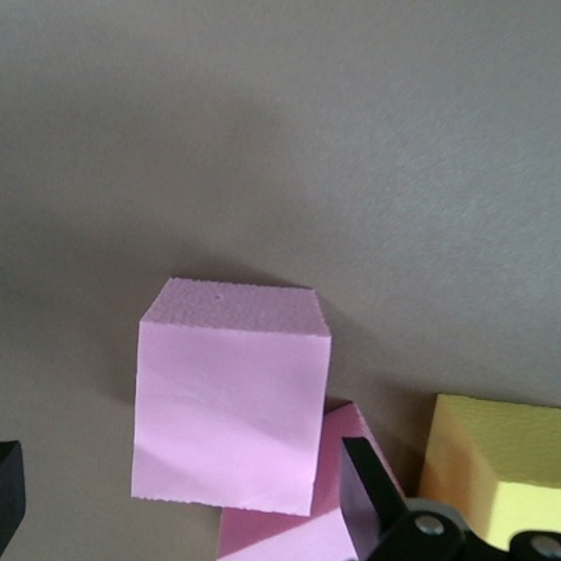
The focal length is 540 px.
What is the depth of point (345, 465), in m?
0.144
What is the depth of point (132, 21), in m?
0.204
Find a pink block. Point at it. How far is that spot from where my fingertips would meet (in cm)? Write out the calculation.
Where the fingertips would meet: at (181, 449), depth ≈ 16.4 cm
Pink block: at (231, 354), depth ≈ 16.5 cm
Forward = object depth − fingertip depth = 16.5 − 16.4 = 0.1 cm
Right of the fingertips ≈ 1.5 cm
Down from the fingertips ≈ -2.9 cm
Total distance = √(forward² + right² + down²) = √(0.1² + 1.5² + (-2.9)²) = 3.3 cm
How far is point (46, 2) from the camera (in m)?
0.205
